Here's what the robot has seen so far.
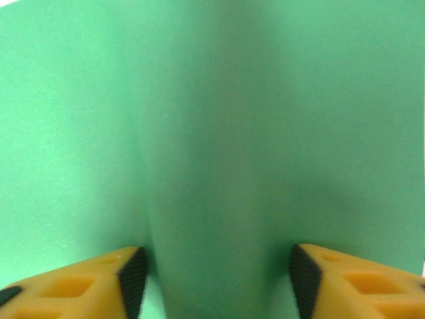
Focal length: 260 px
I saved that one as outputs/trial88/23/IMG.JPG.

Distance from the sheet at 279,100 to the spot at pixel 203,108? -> Around 24 millimetres.
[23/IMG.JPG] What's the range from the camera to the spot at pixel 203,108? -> Around 75 millimetres.
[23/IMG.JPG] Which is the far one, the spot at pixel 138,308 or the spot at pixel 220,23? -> The spot at pixel 138,308.
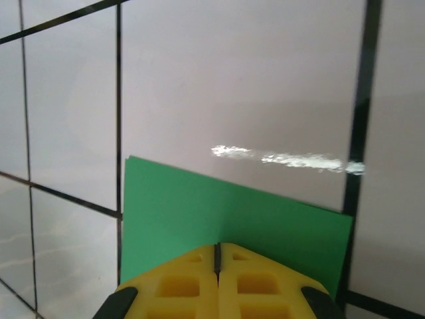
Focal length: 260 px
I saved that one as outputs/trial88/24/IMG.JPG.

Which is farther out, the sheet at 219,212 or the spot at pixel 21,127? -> The spot at pixel 21,127.
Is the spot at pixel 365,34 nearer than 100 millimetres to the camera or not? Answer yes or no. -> Yes.
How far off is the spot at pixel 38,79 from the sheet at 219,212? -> Around 149 millimetres.
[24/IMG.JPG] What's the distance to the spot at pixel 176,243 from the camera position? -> Around 109 millimetres.
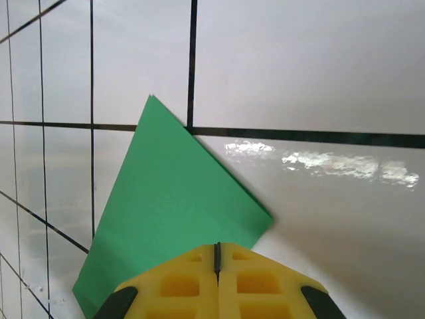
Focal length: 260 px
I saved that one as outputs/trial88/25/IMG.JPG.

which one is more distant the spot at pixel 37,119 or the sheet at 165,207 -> The spot at pixel 37,119.
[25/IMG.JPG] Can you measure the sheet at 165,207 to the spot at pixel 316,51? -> Around 102 millimetres.
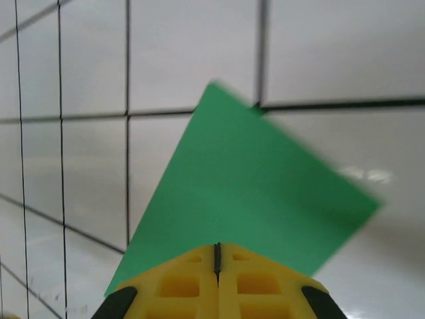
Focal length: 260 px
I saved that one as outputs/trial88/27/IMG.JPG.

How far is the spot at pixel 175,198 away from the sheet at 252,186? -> Around 52 millimetres.
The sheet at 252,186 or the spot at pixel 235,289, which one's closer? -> The spot at pixel 235,289.
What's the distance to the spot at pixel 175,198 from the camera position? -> Around 157 millimetres.
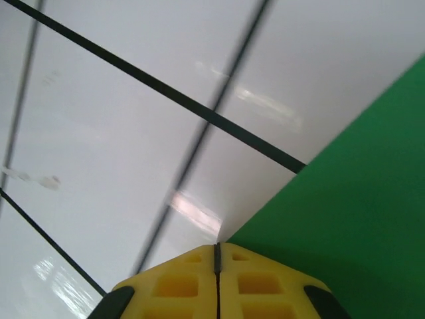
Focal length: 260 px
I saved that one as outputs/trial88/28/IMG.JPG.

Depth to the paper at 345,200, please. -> Around 71 millimetres.
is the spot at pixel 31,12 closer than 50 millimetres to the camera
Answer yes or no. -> No.
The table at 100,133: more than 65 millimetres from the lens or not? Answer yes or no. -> Yes.
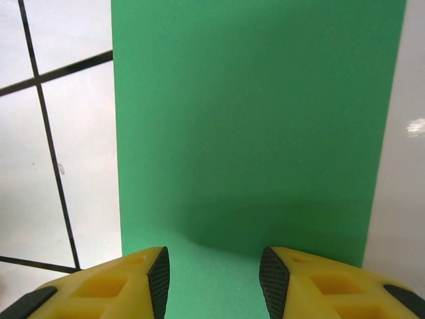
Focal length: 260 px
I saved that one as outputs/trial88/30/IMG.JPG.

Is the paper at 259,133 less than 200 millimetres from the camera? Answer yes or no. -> Yes.
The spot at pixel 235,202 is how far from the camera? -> Around 93 millimetres.
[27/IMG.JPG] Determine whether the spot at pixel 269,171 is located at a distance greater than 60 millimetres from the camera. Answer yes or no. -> Yes.
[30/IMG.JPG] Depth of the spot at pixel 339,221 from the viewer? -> Around 80 millimetres.
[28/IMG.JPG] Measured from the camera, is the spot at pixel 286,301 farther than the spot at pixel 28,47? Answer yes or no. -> No.
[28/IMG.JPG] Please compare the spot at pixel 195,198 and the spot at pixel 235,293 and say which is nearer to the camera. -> The spot at pixel 235,293.
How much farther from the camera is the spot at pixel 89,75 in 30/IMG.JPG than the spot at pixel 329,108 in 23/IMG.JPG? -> 31 millimetres.
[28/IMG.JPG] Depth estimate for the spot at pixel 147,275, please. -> Around 69 millimetres.
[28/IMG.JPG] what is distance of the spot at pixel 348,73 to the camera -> Around 71 millimetres.
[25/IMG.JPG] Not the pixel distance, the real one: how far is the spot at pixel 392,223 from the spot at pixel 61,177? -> Around 243 millimetres.
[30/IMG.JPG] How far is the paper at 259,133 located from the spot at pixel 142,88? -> Around 49 millimetres.
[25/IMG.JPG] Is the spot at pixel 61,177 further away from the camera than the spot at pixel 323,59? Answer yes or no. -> Yes.
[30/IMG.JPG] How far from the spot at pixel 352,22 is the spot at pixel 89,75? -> Around 100 millimetres.
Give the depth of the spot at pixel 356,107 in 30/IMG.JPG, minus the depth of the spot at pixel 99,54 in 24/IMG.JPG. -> -54 millimetres.
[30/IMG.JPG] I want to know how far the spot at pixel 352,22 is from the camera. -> Around 70 millimetres.
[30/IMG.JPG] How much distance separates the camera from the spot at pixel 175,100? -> Around 96 millimetres.
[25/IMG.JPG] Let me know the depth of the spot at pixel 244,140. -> Around 109 millimetres.
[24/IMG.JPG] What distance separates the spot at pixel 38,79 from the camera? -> Around 164 millimetres.
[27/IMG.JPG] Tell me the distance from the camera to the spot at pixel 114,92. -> Around 187 millimetres.
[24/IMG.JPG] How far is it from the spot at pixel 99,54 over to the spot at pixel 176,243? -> Around 96 millimetres.
